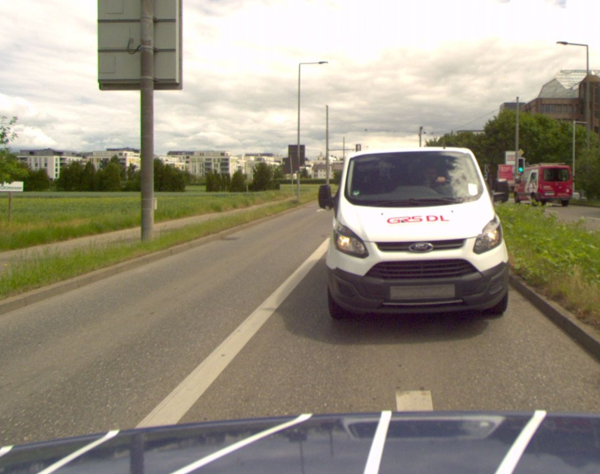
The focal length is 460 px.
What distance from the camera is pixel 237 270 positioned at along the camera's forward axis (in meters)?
9.32

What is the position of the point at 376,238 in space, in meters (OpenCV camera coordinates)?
(0.78, 0.02, 4.45)

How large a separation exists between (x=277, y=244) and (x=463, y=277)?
8.64 meters

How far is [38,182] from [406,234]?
8435cm

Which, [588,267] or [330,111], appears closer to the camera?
[588,267]

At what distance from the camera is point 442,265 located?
430 centimetres

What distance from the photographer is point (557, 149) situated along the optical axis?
64.4 m

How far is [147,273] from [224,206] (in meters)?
28.1

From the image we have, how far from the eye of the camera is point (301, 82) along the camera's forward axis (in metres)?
32.4

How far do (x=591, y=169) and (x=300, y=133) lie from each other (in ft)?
64.5

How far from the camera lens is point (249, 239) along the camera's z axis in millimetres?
14019

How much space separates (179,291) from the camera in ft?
25.7

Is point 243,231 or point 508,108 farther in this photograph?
point 508,108

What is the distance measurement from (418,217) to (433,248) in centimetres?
54

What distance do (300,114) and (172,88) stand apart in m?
21.1

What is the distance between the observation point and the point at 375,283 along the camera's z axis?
170 inches

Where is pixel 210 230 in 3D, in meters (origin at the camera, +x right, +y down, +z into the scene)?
(-2.37, -0.23, 13.81)

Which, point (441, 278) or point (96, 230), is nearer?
point (441, 278)

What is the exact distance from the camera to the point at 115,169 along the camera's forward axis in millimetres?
75960

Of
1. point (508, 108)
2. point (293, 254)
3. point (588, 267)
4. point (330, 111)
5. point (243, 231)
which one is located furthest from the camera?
point (508, 108)

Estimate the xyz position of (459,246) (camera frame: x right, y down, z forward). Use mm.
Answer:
(1529, 95, 4148)

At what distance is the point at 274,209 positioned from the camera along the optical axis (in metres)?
23.1

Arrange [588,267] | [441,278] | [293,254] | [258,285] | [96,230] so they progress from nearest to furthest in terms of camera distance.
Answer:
1. [441,278]
2. [588,267]
3. [258,285]
4. [293,254]
5. [96,230]
